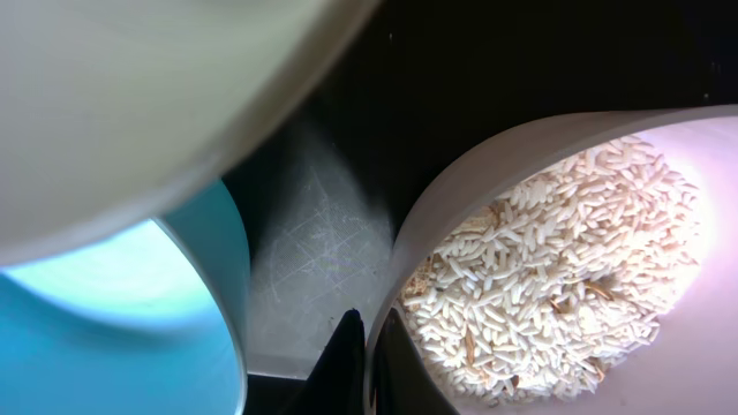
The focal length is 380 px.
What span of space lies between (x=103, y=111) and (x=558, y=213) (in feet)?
0.418

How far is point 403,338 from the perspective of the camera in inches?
2.99

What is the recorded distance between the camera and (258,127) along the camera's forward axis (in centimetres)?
10.4

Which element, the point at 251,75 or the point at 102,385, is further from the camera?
the point at 102,385

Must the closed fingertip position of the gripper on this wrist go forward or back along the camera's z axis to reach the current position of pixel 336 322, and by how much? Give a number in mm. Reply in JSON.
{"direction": "forward", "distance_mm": 39}

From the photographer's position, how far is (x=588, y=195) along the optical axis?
0.101 meters

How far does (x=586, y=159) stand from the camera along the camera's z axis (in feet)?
0.324

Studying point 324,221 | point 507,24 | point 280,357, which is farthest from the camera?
point 280,357

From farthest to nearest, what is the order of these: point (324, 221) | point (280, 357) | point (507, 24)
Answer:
point (280, 357)
point (324, 221)
point (507, 24)

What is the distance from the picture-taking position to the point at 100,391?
0.123m

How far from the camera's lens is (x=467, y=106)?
0.101 meters

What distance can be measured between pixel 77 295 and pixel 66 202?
1.50 inches

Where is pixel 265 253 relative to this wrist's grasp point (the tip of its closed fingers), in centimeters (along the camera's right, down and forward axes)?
(-3.2, -2.0, 2.7)

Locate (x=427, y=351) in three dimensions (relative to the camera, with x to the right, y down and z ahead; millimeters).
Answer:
(19, 44, 114)

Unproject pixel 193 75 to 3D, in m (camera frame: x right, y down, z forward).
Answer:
(-0.045, -0.034, 0.097)

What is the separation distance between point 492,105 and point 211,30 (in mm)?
75

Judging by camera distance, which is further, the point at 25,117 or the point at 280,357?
the point at 280,357

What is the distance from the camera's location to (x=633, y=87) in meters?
0.099

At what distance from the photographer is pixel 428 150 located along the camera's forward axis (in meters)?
0.106

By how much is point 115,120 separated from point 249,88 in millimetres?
39

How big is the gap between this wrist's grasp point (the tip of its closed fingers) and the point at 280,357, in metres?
0.062

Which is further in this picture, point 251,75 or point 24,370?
point 24,370

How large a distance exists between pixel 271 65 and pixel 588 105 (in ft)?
0.281

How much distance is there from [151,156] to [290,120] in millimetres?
42

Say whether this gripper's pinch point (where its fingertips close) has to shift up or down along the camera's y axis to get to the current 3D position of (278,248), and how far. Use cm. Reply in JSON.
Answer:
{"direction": "up", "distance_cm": 2.1}

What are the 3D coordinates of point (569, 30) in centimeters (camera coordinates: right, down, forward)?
(5.1, -4.4, 9.3)

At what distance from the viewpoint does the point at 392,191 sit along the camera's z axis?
4.41 inches
